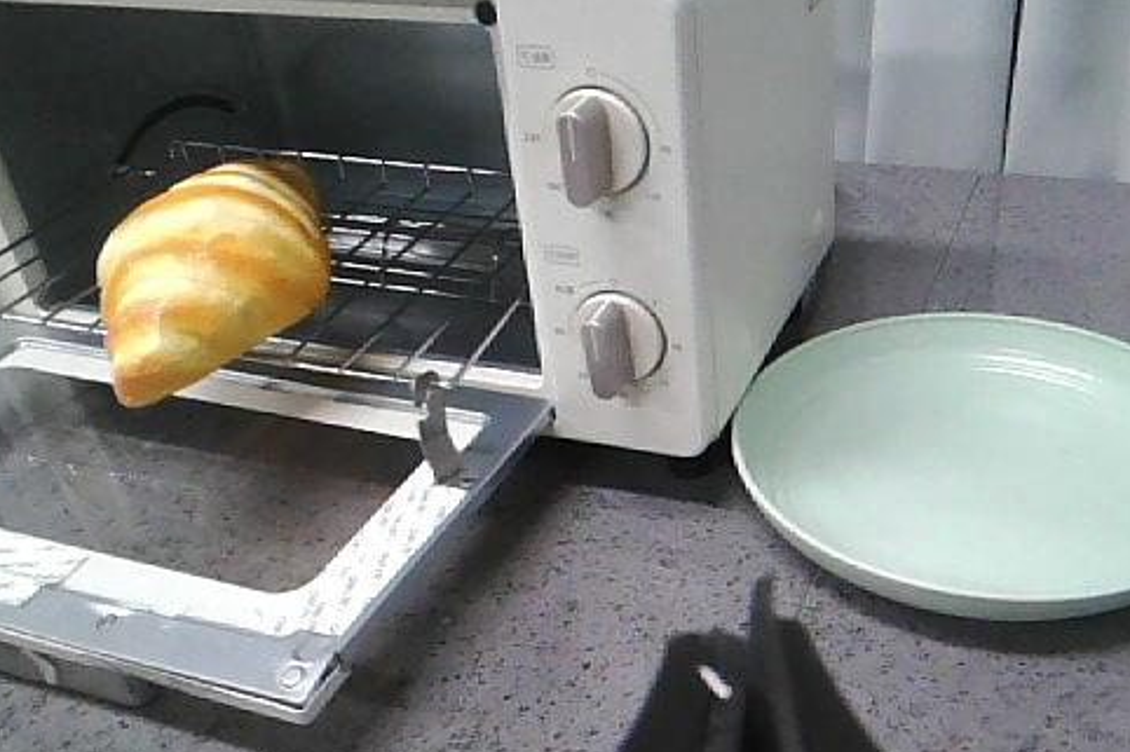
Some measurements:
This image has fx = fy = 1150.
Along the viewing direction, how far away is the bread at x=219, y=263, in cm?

Around 41.5 cm.

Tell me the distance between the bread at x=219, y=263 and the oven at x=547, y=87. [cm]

Best guess: 13.9 cm.

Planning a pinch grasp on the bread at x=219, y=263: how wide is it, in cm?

Somewhere near 9.3 cm.

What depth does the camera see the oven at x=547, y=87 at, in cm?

37.6 cm from the camera.

